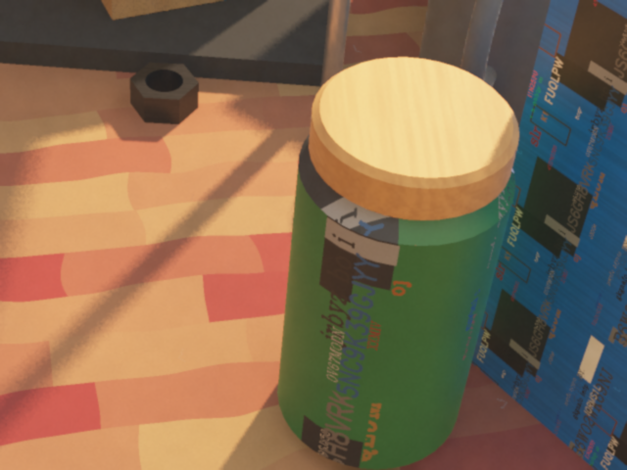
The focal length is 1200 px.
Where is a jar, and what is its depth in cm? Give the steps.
Pixel: (392, 257)
Opposite edges: (290, 254), (494, 272)
Apparent size = √((494 − 290)² + (272 − 254)²) = 205 px
Real size ≈ 6.0 cm
Depth = focal length × real size / apparent size = 1200 × 6.0 / 205 = 35.1 cm
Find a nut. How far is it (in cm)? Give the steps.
Pixel: (164, 93)
Opposite edges: (130, 93), (198, 93)
Apparent size = 198 − 130 = 68 px
Real size ≈ 2.9 cm
Depth = focal length × real size / apparent size = 1200 × 2.9 / 68 = 51.2 cm
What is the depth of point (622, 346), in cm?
36.6
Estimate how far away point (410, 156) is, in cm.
31.5
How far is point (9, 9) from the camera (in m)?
0.551
